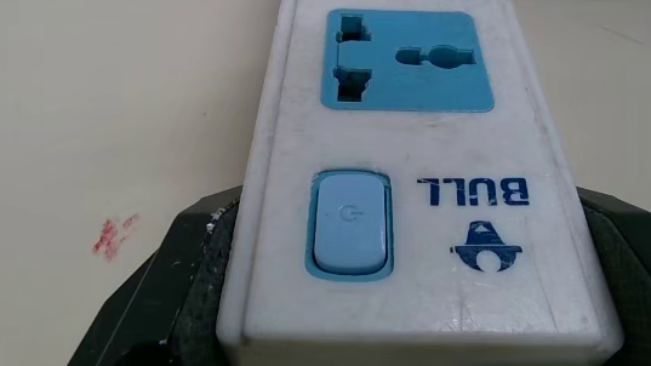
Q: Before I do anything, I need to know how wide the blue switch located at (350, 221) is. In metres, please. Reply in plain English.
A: The physical width of the blue switch located at (350, 221) comes out to 0.011 m.
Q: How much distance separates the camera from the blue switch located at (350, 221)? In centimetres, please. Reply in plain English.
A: The blue switch located at (350, 221) sits 7.2 cm from the camera.
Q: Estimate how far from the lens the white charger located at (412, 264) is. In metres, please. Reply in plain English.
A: The white charger located at (412, 264) appears at a camera distance of 0.069 m.
